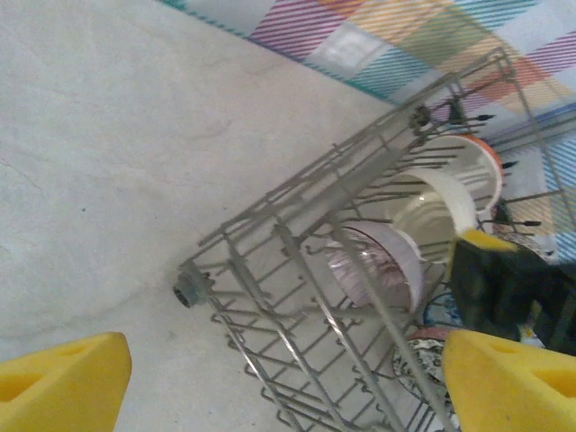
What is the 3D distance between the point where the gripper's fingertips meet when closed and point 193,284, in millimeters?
249

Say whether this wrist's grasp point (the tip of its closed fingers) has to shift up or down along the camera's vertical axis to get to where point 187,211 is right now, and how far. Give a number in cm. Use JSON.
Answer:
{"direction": "up", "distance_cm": 4.0}

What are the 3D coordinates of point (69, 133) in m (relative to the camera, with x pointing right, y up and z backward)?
(-0.191, 0.075, -0.313)

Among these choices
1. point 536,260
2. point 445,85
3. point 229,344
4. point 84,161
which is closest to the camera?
point 536,260

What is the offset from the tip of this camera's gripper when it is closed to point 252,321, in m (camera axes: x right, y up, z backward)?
(-0.033, -0.076, -0.282)

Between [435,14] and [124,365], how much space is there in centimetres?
50.3

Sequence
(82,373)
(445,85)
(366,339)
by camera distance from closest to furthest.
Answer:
(82,373) → (366,339) → (445,85)

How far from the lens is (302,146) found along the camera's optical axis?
18.17 inches

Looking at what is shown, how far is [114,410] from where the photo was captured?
87 millimetres

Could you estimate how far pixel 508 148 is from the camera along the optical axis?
2.470 feet

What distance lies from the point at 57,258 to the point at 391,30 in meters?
0.461

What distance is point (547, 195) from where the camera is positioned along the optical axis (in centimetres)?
69.4

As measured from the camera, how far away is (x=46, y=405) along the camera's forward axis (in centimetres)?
6.3

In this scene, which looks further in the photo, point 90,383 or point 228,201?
point 228,201

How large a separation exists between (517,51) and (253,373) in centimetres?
55.5

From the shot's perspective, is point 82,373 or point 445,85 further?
point 445,85

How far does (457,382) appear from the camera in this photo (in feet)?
0.285

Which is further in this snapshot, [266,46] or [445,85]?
[445,85]

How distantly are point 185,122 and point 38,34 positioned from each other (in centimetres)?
14.6

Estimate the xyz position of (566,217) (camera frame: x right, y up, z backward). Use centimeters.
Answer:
(53.9, 0.0, -66.5)

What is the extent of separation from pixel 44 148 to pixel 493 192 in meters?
0.499

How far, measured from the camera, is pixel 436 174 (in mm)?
387

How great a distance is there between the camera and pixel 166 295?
33.4cm

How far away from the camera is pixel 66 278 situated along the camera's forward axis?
29.1 cm

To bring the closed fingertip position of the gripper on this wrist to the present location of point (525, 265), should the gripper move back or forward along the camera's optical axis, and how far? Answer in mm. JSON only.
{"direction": "forward", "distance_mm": 88}

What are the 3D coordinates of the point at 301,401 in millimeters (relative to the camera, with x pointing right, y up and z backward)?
(20, -205, -390)

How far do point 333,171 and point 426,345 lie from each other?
250 mm
